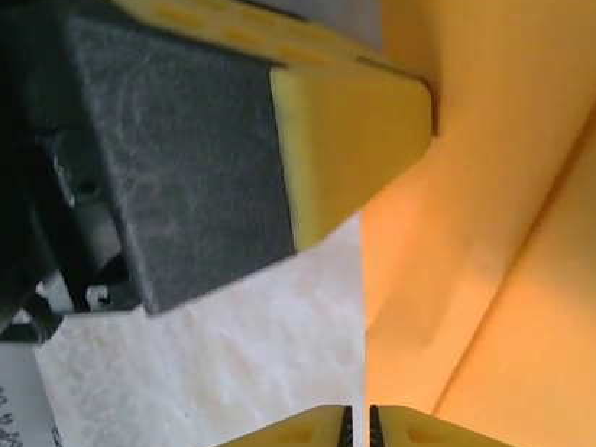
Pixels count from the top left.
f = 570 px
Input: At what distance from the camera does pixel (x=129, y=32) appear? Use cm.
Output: Approx. 9 centimeters.
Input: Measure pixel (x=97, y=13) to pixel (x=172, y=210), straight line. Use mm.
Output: Approx. 34 millimeters.
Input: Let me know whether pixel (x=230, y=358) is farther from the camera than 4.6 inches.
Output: Yes.
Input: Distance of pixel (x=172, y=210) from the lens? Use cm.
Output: Approx. 10 centimeters.
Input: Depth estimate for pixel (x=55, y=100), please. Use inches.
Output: Approx. 4 inches.
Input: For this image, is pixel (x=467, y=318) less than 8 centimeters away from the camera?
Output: No.
